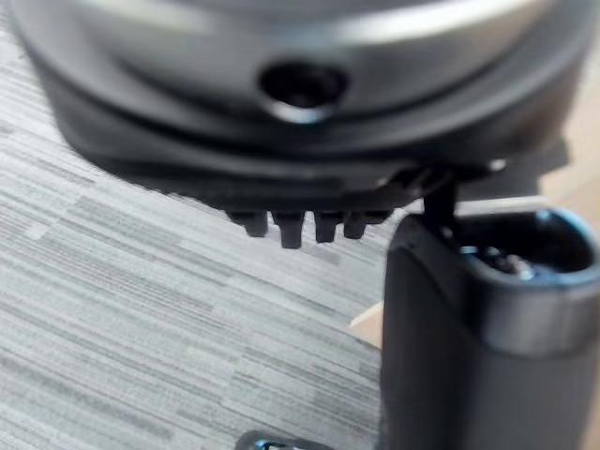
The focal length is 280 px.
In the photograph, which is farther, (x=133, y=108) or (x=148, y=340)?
(x=148, y=340)

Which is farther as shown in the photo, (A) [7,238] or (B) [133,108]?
(A) [7,238]

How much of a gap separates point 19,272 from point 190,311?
0.320 metres

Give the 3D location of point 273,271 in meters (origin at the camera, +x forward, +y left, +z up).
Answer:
(0.608, 0.089, -0.061)

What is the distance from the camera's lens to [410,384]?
5.5 cm

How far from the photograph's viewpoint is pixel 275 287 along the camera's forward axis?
592mm

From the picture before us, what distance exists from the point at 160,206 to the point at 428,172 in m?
0.689

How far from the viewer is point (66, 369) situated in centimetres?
45.5

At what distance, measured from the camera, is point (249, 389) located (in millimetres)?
496

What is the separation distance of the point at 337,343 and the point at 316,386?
0.291 ft

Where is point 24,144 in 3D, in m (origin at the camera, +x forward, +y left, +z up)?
(0.625, 0.665, 0.230)

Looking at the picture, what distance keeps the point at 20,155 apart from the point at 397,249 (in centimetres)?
90.0

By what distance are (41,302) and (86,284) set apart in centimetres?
7.2

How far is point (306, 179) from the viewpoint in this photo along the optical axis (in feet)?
0.173

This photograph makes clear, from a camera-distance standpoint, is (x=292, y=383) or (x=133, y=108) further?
(x=292, y=383)

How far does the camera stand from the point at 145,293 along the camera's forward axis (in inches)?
21.11

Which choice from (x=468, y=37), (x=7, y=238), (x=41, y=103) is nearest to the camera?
(x=468, y=37)

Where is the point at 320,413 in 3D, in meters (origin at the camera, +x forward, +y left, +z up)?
(0.501, -0.010, -0.302)

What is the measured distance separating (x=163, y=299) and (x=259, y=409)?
0.885 ft

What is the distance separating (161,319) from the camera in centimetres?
52.2

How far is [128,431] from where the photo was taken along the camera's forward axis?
43.5 centimetres

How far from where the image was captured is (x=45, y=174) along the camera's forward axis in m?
0.606

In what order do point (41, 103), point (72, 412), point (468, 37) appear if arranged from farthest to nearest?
1. point (41, 103)
2. point (72, 412)
3. point (468, 37)
